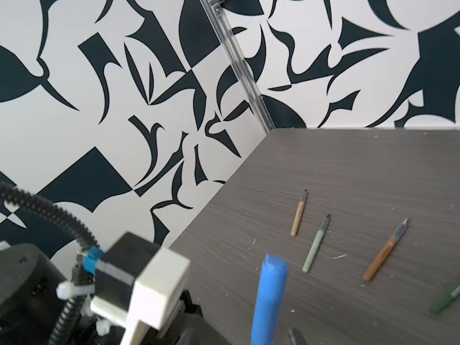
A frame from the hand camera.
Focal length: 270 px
### From the tan pen located at x=387, y=249, is the gripper toward the right or left edge of the image?
left

### is the pale green pen located at x=321, y=232 on the right or left of the robot hand in this shot?
right

### Will the fingertips go beyond the tan pen located at x=387, y=249 if the gripper is pushed forward 44 centimeters?
Yes.

